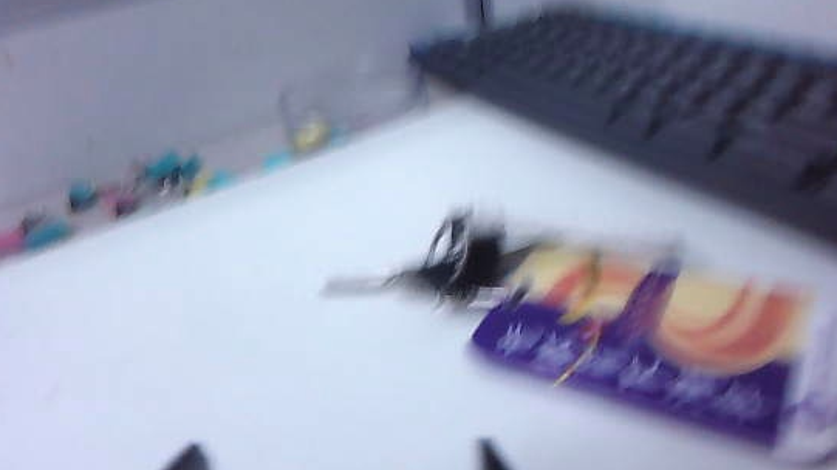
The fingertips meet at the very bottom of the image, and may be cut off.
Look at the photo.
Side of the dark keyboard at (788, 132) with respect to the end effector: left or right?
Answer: right
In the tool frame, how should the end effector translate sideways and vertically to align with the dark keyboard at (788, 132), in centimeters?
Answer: right: 16.2; down: 5.8
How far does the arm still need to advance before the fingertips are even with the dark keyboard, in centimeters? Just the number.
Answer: 20.4
